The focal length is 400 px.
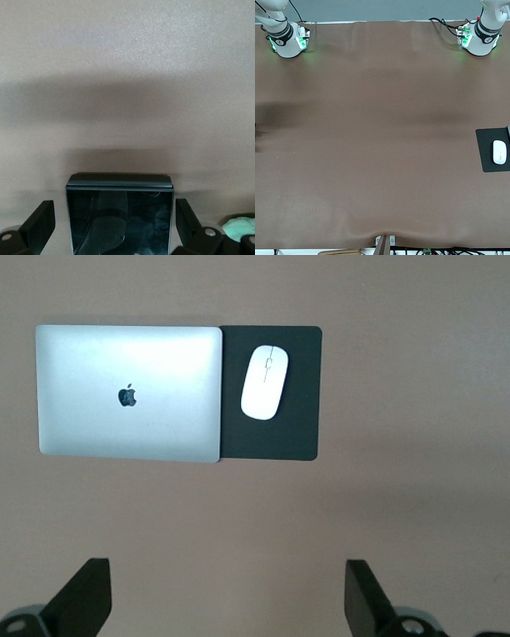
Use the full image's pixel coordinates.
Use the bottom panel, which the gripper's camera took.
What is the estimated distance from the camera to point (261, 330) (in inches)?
23.91

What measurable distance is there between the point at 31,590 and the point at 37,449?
0.253 metres

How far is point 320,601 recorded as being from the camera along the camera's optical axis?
0.669m

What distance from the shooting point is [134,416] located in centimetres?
63.6

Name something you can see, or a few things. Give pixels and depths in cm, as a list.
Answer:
- mouse (266,382): 61.1 cm

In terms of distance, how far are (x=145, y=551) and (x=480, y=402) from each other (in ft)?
1.918

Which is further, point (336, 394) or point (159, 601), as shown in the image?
point (159, 601)

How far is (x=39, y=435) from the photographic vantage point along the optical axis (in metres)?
0.660

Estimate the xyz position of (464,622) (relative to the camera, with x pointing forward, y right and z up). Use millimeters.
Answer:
(656, 339, -285)

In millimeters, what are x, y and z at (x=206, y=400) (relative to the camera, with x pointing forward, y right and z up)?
(622, -76, 71)

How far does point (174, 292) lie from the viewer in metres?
0.609

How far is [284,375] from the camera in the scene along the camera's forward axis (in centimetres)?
60.7

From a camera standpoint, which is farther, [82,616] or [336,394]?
[336,394]

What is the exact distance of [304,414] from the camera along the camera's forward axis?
623 millimetres

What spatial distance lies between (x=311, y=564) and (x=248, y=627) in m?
0.156

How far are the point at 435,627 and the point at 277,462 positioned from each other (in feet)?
1.740

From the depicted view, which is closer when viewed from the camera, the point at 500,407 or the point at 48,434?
the point at 500,407

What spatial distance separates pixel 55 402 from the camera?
646mm
